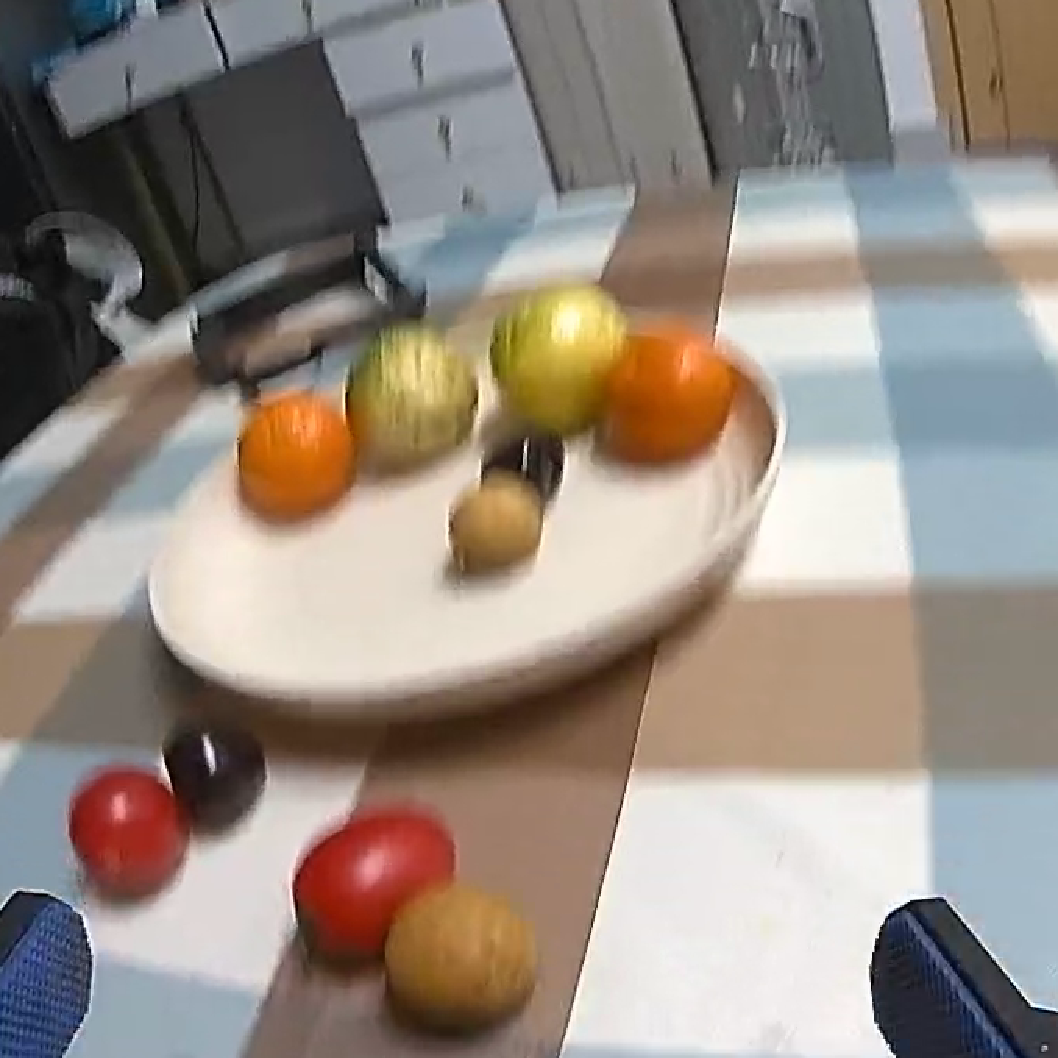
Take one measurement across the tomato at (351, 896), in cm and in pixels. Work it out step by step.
True size ≈ 3.6 cm
Opposite edges: (308, 943), (429, 811)
Size in the image = sqrt((429 - 308)^2 + (943 - 811)^2) = 179 px
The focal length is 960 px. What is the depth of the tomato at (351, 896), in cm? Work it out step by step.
Depth = focal length * true size / size in the image = 960 * 3.6 / 179 = 19.3 cm
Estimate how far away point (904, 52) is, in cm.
173.8
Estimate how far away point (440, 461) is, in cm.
33.6
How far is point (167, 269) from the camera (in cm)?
216.1
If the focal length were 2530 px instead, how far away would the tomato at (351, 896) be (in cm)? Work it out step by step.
Depth = focal length * true size / size in the image = 2530 * 3.6 / 179 = 50.9 cm
